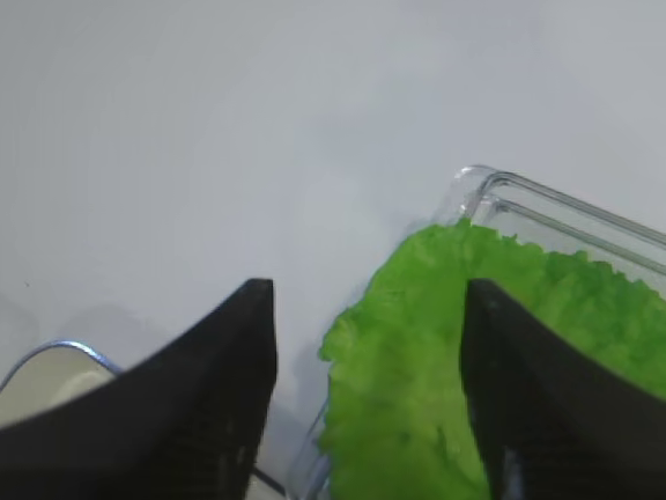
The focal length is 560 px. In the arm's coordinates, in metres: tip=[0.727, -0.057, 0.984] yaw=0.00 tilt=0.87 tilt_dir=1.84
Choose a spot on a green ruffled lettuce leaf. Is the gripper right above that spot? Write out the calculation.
Green ruffled lettuce leaf: pixel (404, 383)
Where the gripper would land: (435, 375)
Gap right in the image ≈ -0.009 m
Gap up in the image ≈ -0.003 m
Image right, in the arm's axes = (cos(yaw), sin(yaw)) = (cos(0.00), sin(0.00)) = (1.000, 0.000)
Image up, in the arm's axes = (-sin(yaw), cos(yaw)) = (0.000, 1.000)
Move = gap right × image right + gap up × image up = -0.009 × (1.000, 0.000) + (-0.003) × (0.000, 1.000) = (-0.009, -0.003) m
Goal = tip + move = (0.727, -0.057) + (-0.009, -0.003) = (0.718, -0.060) m
Length of the move = √((-0.009)² + (-0.003)²) = 0.009 m
Lined up (within 0.02 m)? 0.009 < 0.02, so yes
